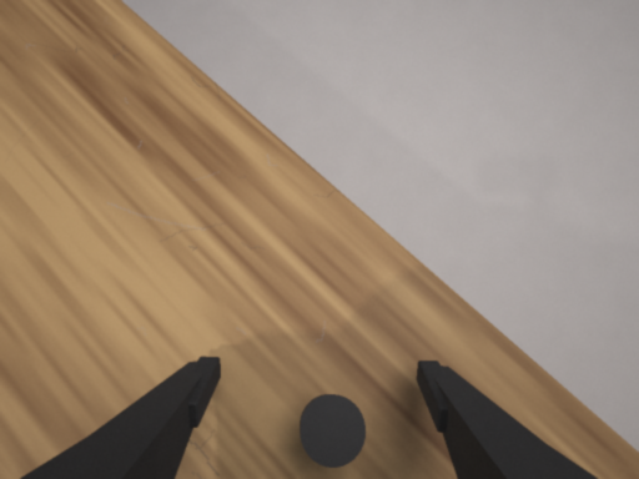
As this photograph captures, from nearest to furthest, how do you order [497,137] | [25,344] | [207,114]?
[25,344] → [207,114] → [497,137]

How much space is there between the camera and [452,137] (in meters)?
0.95

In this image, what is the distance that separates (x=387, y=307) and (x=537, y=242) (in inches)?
33.65

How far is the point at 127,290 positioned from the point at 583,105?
3.957 ft

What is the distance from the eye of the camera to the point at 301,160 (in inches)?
6.19

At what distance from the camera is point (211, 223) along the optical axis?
0.14 m

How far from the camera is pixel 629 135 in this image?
98.4 centimetres

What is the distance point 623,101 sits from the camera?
1023 millimetres

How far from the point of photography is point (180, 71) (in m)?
0.17

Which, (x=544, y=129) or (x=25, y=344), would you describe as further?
(x=544, y=129)

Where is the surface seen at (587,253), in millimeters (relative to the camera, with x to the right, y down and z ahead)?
(585, 31, 858)

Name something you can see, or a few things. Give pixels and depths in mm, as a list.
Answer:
- cap (332, 430): 108 mm

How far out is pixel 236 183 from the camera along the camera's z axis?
15.1 centimetres

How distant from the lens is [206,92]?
6.55 inches

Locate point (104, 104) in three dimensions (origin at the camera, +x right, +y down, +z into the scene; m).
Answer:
(-0.088, -0.056, 0.161)

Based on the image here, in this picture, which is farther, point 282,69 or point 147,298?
point 282,69

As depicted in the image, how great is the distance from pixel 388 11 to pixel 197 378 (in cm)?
121.5

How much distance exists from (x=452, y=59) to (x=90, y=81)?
106.9 centimetres
